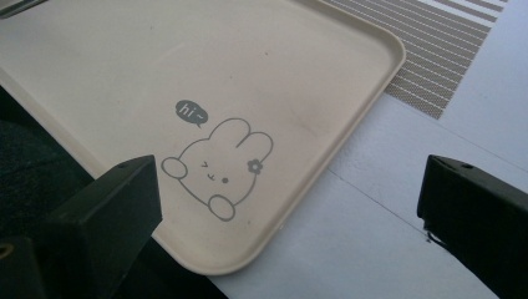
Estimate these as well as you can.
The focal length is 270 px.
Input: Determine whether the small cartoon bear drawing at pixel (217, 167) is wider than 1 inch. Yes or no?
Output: yes
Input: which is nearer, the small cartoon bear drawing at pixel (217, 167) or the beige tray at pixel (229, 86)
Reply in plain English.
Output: Looking at the small cartoon bear drawing at pixel (217, 167) and the beige tray at pixel (229, 86), the camera sits closer to the small cartoon bear drawing.
